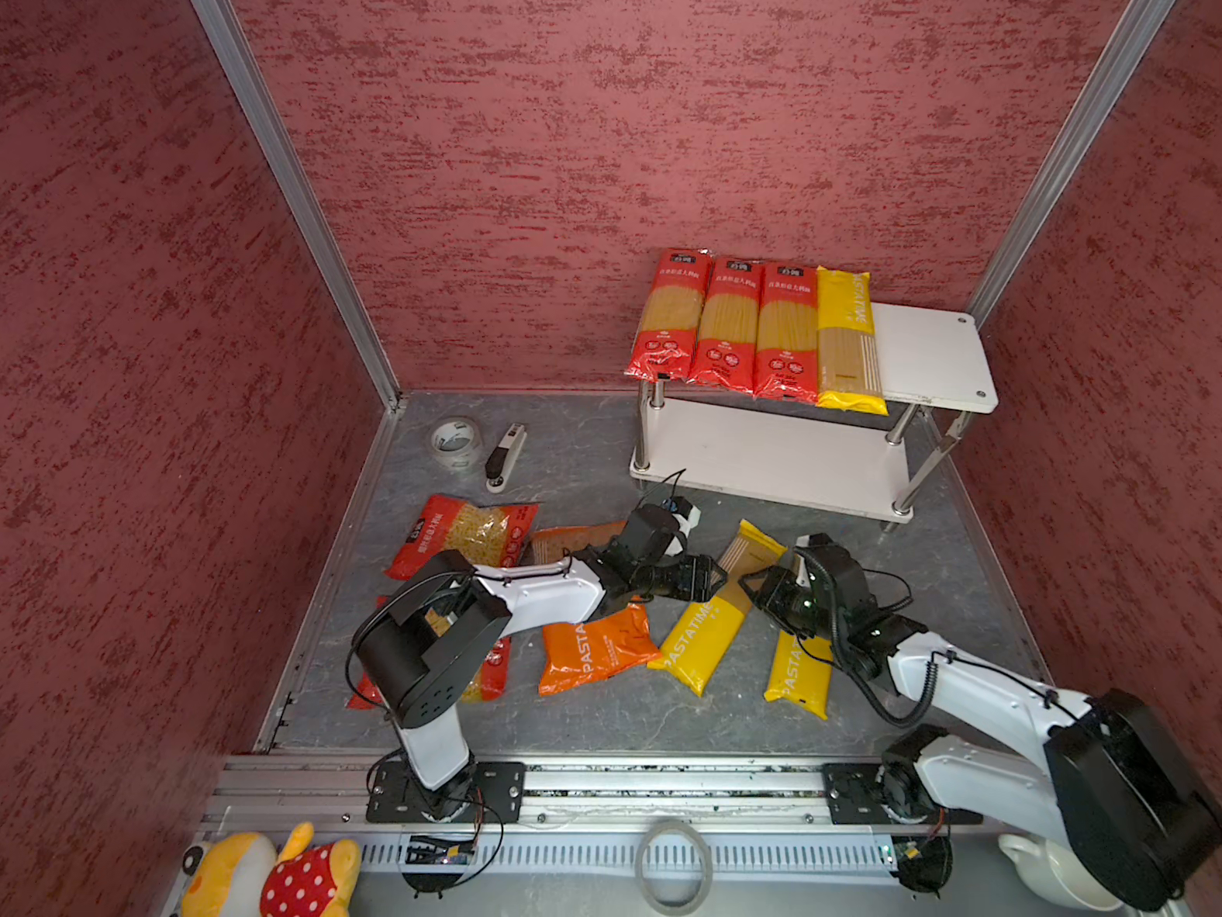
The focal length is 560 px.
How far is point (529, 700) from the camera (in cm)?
83.6
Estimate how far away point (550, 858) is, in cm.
71.5
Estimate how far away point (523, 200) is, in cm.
92.5
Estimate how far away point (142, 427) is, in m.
0.637
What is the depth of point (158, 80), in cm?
65.8
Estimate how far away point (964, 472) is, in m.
1.153
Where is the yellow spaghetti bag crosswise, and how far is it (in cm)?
(847, 365), 75.7 cm
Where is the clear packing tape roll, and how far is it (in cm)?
(457, 441), 114.6 cm
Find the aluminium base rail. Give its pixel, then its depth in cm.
(526, 815), 75.4 cm
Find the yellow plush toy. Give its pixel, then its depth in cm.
(243, 874), 63.8 cm
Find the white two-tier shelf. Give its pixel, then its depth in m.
(717, 441), 1.072 m
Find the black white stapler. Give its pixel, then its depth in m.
(502, 460), 1.077 m
